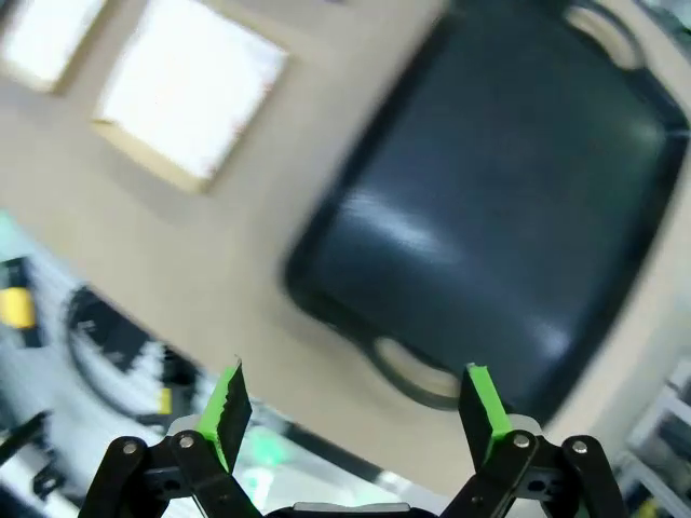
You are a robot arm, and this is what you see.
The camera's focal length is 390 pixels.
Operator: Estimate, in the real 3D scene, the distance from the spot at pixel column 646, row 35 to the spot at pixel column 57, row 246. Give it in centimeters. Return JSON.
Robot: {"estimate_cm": 68.8}
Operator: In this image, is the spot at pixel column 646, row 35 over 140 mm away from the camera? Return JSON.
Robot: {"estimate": true}
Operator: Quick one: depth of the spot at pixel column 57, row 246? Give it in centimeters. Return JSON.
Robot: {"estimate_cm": 32.5}
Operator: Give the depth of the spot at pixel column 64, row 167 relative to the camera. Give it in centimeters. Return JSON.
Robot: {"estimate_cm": 31.2}
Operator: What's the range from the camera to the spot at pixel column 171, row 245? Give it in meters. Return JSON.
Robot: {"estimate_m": 0.325}
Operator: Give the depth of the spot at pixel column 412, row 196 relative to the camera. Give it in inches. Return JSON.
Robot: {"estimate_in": 12.3}
